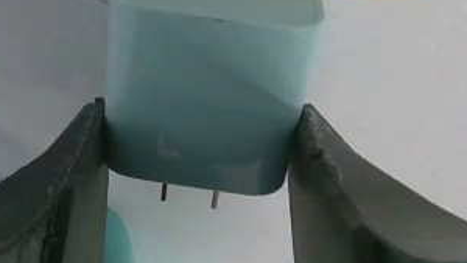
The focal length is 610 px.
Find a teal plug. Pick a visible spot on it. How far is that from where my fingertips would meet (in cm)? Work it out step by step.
Where the fingertips would meet: pixel (204, 120), depth: about 14.9 cm
Teal plug: pixel (209, 67), depth: about 12.5 cm
Forward = object depth - fingertip depth = 12.5 - 14.9 = -2.4 cm
Right of the fingertips: about 0.1 cm
Down from the fingertips: about -1.4 cm
Total distance = sqrt(forward^2 + right^2 + down^2) = sqrt((-2.4)^2 + 0.1^2 + (-1.4)^2) = 2.8 cm
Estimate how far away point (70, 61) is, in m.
0.156
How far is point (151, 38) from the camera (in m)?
0.123
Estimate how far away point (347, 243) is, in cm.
8.9
